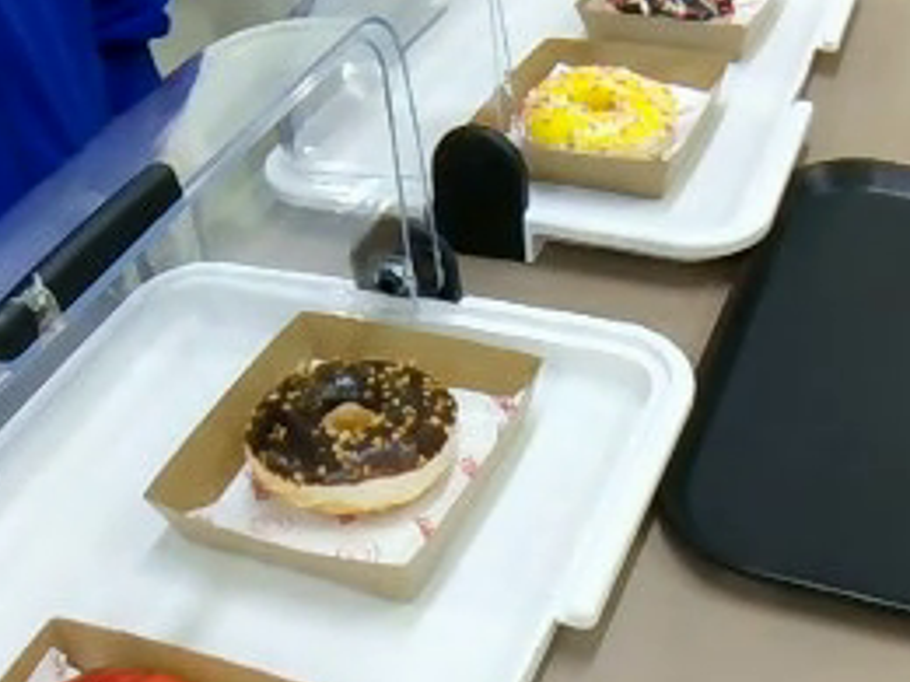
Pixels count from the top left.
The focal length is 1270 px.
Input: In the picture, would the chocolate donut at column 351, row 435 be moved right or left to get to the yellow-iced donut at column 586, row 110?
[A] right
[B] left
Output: A
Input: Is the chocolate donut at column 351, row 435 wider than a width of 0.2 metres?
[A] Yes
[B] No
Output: B
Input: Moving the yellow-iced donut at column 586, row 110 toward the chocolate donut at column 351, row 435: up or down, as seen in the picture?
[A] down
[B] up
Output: A
